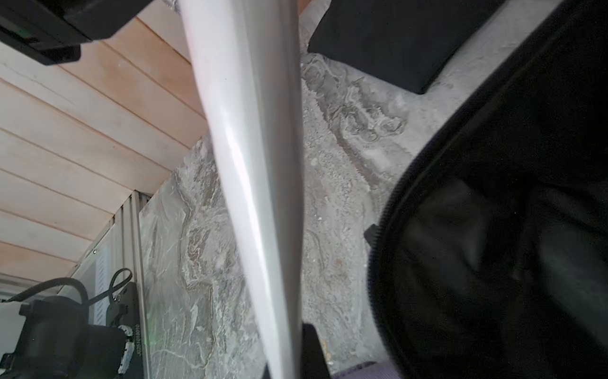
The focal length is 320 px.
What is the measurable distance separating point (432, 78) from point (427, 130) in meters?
0.052

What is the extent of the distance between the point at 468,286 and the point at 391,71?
0.800ft

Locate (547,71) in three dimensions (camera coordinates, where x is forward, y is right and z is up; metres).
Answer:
(0.153, 0.115, 0.053)

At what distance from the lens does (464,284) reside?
0.558 ft

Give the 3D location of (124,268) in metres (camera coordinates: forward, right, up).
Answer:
(0.556, -0.318, -0.129)

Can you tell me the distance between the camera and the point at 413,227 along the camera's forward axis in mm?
173

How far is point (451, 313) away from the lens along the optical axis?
0.549 ft

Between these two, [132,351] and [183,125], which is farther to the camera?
[183,125]

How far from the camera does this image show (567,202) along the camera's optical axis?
186 mm

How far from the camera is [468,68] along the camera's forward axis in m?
0.306

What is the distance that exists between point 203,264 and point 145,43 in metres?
0.367

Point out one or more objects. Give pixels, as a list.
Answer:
- white tube (245,107)

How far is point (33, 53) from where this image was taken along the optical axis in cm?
11.0

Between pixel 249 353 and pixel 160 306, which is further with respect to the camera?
pixel 160 306

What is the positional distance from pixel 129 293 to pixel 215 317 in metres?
0.207

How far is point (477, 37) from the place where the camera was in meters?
0.312

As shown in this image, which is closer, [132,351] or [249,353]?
[249,353]

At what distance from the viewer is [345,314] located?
0.952 feet
